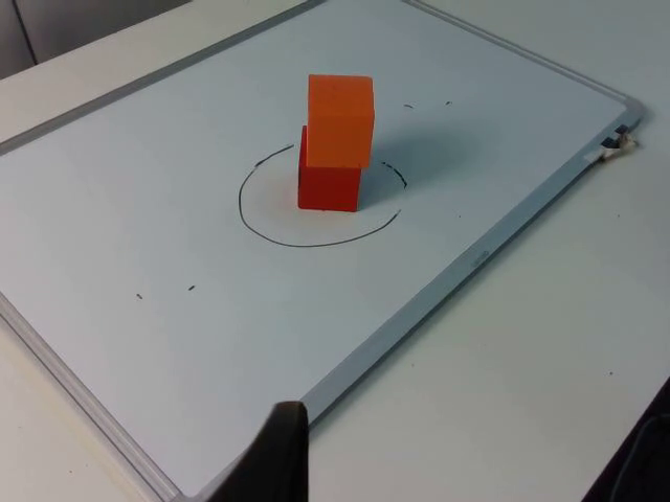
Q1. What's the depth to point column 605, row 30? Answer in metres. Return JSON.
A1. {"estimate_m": 0.779}

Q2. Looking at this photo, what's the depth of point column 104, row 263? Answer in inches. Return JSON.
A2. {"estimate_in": 19.7}

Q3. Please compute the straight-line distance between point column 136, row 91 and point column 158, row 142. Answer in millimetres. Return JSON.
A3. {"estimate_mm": 91}

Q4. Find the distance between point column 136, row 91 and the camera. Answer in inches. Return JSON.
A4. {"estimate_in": 25.8}

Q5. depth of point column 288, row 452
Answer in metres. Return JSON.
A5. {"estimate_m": 0.092}

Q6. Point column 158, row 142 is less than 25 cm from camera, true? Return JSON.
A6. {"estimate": false}

